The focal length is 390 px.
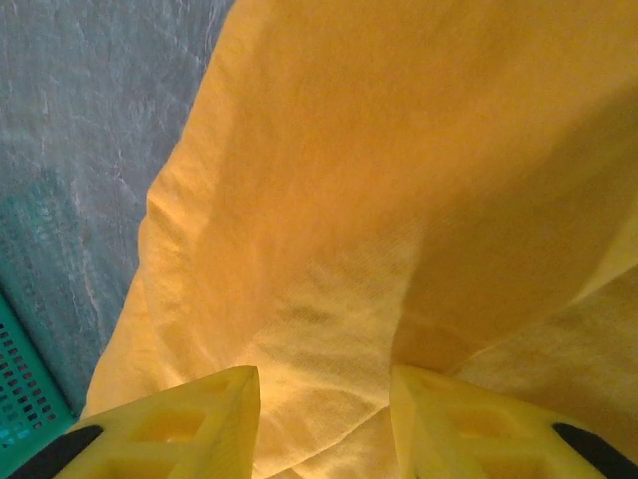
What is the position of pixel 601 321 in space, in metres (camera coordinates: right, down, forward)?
(0.051, 0.016, 0.070)

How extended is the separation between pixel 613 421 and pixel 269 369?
0.087m

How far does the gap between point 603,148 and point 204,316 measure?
12.9cm

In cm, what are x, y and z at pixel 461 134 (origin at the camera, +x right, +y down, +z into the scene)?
(2.6, -2.0, 7.4)

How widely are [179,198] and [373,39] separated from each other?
85 mm

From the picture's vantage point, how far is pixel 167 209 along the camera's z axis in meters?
0.137

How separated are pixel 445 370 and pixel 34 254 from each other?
0.341 m

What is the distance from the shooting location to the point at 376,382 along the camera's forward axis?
10.4 cm

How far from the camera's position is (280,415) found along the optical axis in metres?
0.130

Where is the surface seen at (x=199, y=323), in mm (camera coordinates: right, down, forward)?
(-47, 33, 148)

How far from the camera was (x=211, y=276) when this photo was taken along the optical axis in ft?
0.449

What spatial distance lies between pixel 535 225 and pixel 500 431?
0.038m

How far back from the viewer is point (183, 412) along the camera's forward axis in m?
0.070

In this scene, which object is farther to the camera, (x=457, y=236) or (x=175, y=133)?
(x=175, y=133)

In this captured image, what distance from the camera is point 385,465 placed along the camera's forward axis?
0.383 ft

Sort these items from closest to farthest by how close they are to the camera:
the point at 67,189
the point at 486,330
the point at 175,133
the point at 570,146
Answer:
the point at 570,146 → the point at 486,330 → the point at 175,133 → the point at 67,189

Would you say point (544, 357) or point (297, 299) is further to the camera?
point (297, 299)

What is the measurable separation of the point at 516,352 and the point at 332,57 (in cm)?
7.6

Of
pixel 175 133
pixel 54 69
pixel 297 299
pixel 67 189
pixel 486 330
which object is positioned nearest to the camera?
pixel 486 330

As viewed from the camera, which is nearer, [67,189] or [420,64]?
[420,64]

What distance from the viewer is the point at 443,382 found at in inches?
3.14

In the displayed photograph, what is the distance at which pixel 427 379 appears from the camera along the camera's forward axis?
82 mm

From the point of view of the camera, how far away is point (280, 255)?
11.2 centimetres
